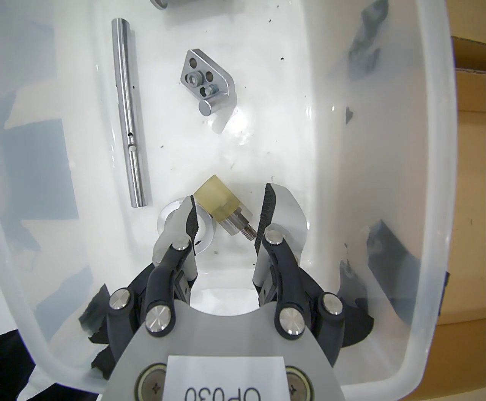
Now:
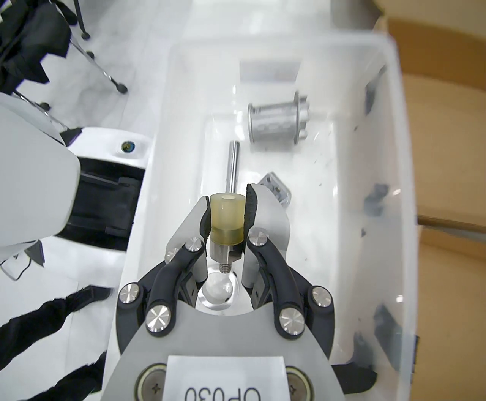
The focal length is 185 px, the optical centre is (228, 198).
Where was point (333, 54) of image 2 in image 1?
out of view
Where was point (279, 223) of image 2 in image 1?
moved
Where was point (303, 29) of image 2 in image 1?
out of view
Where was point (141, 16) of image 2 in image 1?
out of view
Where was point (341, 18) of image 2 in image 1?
out of view
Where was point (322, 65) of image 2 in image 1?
out of view
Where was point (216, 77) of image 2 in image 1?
out of view
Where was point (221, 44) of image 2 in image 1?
out of view
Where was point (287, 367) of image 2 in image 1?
on the gripper
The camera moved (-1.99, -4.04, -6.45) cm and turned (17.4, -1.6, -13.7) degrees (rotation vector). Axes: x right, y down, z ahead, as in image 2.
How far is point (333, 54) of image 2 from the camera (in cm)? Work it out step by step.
Same point in image 1: out of view, so can't triangulate
Depth by eye ≈ 16.9 cm
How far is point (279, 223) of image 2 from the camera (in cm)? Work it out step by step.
Same point in image 1: it moved, so can't triangulate
Depth by eye ≈ 10.0 cm
